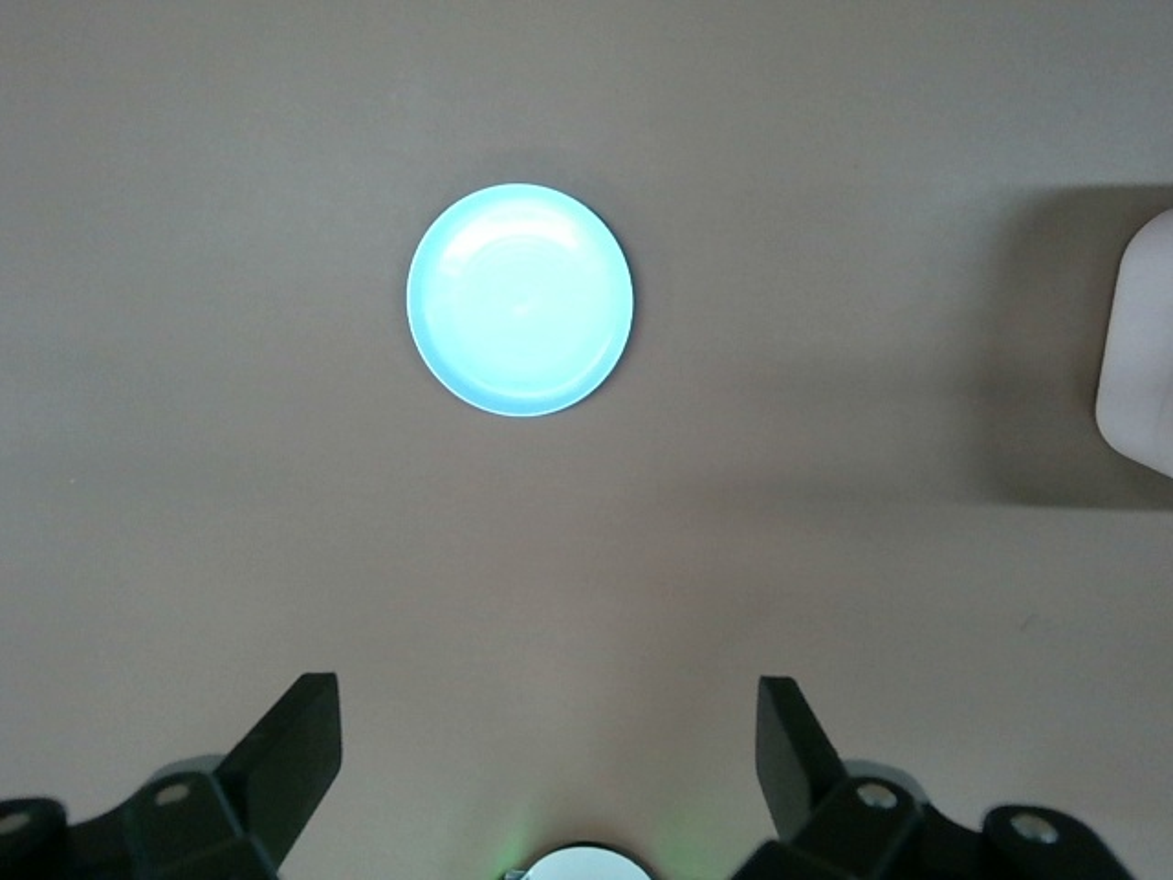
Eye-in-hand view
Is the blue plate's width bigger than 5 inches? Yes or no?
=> Yes
